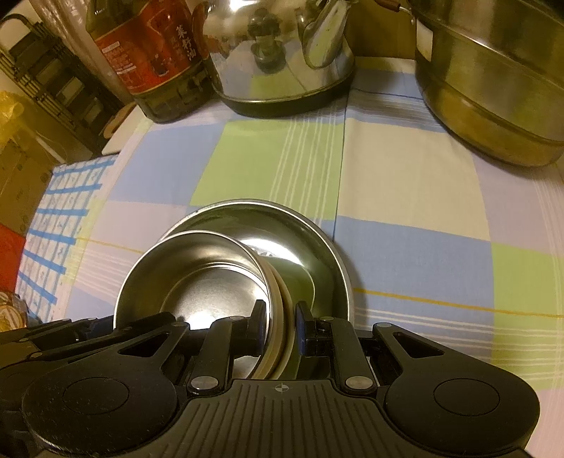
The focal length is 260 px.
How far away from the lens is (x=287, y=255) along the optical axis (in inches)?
9.59

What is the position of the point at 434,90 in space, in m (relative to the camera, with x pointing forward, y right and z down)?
(0.241, 0.188, -0.188)

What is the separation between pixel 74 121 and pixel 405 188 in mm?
2164

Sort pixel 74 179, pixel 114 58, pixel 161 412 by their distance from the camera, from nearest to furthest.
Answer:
pixel 161 412, pixel 114 58, pixel 74 179

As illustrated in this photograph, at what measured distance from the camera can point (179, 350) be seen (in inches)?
2.96

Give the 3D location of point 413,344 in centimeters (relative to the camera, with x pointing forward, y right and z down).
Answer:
(7.6, 4.5, 3.4)

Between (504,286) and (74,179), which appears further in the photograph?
(74,179)

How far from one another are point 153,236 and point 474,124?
41.0 centimetres

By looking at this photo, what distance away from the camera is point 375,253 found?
0.238 m

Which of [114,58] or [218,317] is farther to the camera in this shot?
[114,58]

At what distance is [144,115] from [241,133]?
0.269 m

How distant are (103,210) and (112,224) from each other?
0.047m

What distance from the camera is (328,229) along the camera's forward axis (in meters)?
0.260

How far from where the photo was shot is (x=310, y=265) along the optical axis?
0.230 meters

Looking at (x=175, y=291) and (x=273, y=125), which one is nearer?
(x=175, y=291)

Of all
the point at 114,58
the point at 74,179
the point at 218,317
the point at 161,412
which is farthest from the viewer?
the point at 74,179

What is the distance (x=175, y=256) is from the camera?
0.528 feet

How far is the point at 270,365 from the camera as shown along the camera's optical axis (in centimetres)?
11.4

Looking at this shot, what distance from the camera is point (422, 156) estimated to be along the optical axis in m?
0.269

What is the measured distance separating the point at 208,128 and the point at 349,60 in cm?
24.0

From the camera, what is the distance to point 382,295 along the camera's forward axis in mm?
220

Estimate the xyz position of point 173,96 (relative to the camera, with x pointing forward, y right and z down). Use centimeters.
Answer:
(36.1, -17.7, -24.3)

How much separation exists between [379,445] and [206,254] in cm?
14.8
